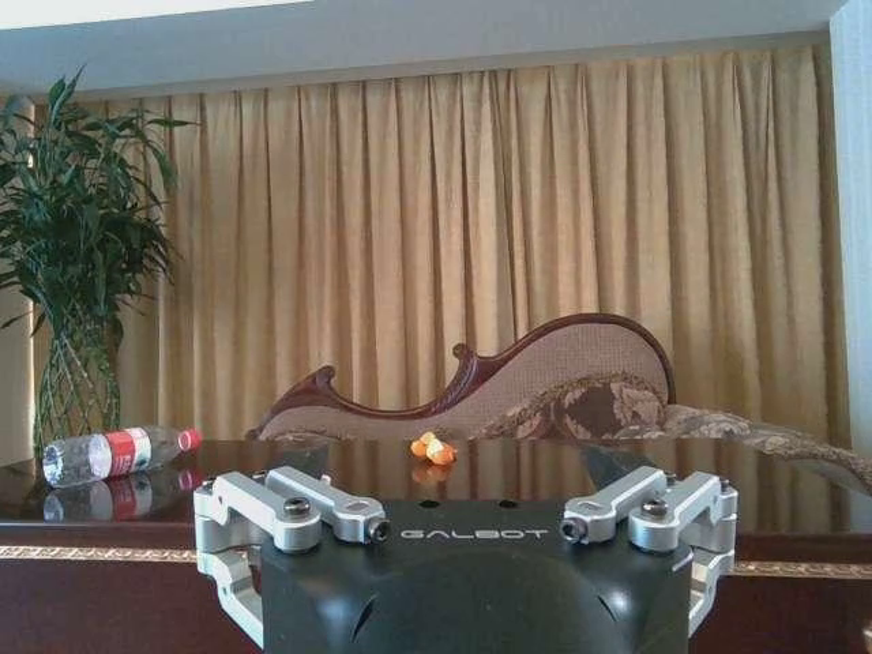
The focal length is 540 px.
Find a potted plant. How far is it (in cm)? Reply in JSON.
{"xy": [83, 239], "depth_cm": 211.0}
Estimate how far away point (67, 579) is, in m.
0.572
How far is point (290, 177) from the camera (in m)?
2.801
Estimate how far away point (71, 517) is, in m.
0.595
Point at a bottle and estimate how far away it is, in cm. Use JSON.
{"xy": [79, 459], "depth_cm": 70.2}
